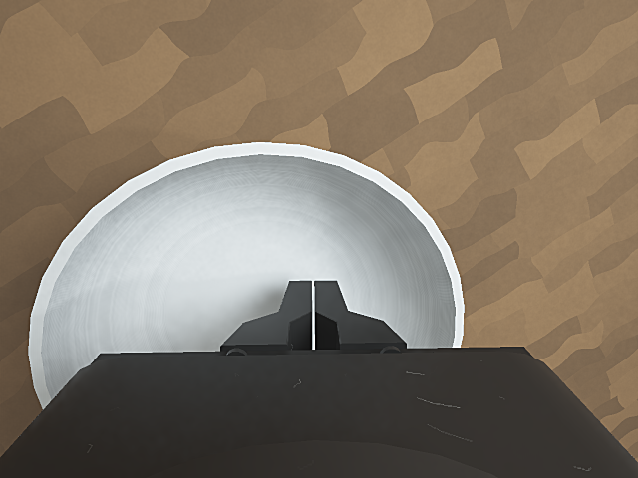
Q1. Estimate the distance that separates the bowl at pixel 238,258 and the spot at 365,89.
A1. 73 mm

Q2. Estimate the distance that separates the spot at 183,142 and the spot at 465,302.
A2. 129 mm

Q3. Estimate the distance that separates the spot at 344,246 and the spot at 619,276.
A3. 137 mm

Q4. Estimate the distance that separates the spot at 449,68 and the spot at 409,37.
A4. 18 mm

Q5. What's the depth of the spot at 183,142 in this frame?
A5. 127 mm

